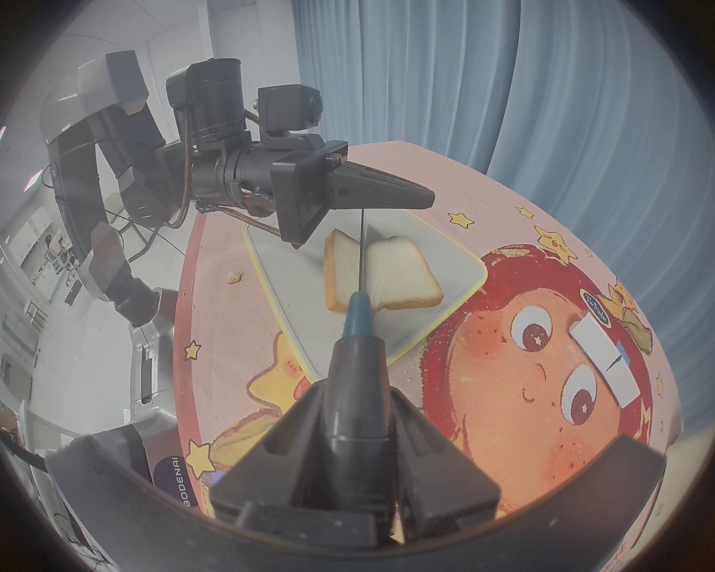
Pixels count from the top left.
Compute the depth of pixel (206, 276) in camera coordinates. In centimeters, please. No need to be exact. Around 20 cm.
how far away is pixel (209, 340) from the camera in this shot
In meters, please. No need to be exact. Around 0.15 m.
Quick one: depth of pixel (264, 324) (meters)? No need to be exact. Around 0.16 m.
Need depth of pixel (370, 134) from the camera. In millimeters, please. Around 1327 mm.
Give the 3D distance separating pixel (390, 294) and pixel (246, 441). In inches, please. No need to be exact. Around 6 in.
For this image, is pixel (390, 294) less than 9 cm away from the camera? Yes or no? No.
